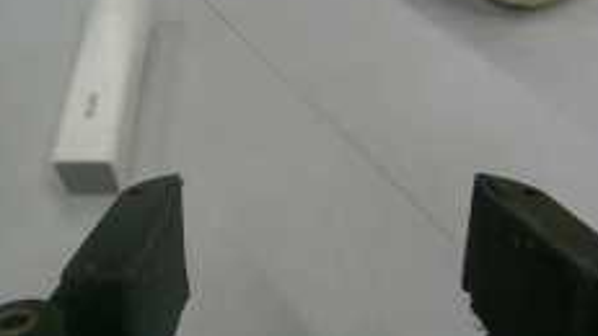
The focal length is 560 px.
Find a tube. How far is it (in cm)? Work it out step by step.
Position in the image: (102, 81)
Opposite edges: (71, 78), (137, 90)
Apparent span = √((137 - 71)² + (90 - 78)²) = 67 px
Real span ≈ 2.2 cm
Depth = focal length · real span / apparent span = 560 · 2.2 / 67 = 18.4 cm
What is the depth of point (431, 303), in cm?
16.4
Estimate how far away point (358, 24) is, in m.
0.237
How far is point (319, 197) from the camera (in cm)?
18.5
